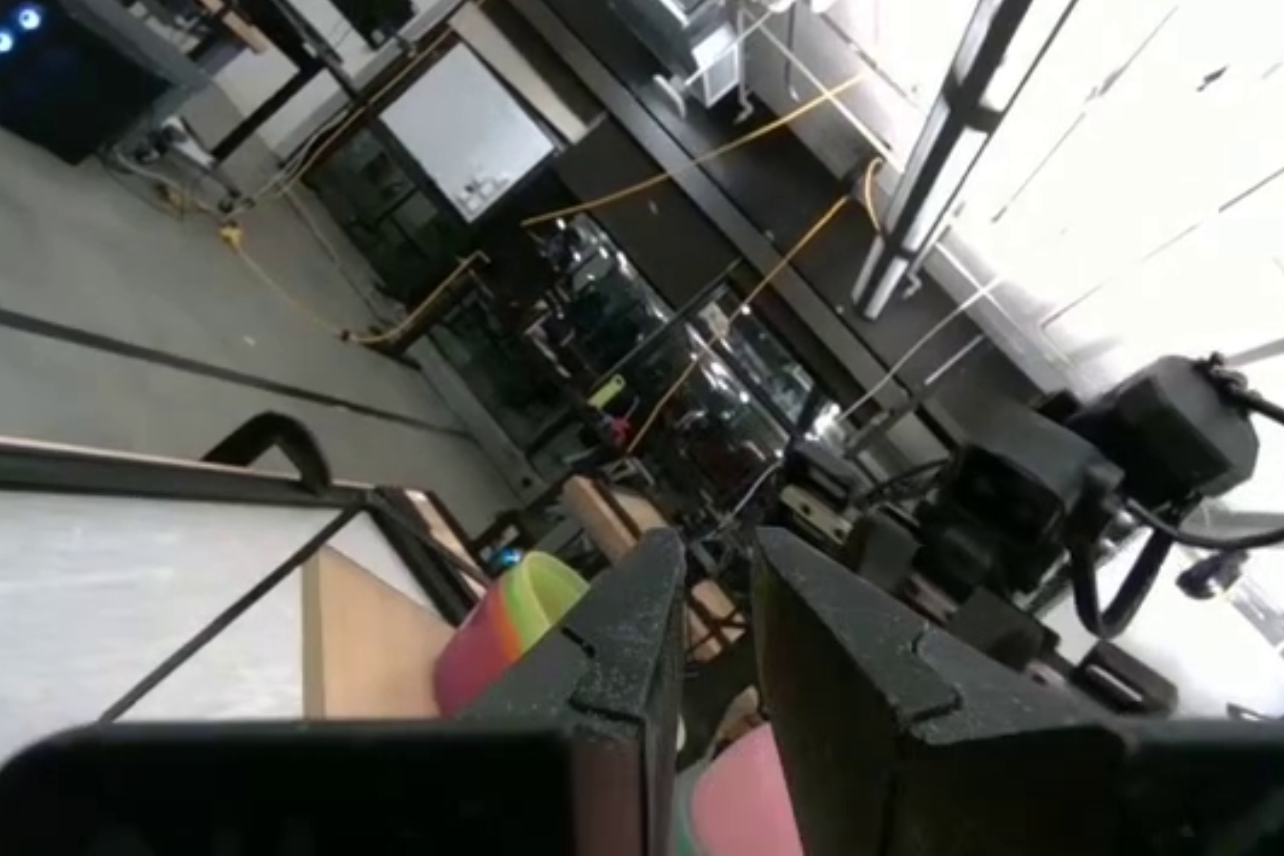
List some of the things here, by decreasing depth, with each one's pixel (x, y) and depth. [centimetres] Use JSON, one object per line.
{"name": "whiteboard", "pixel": [458, 122], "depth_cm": 459.7}
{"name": "multicolored cup", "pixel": [533, 596], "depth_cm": 35.6}

